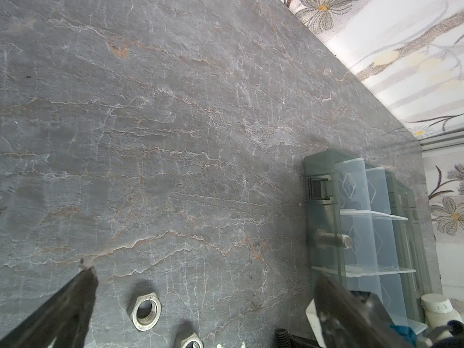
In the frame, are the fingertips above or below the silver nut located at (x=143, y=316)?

above

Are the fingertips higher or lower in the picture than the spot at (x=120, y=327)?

higher

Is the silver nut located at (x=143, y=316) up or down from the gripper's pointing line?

down

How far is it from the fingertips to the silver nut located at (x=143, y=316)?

12.1 centimetres

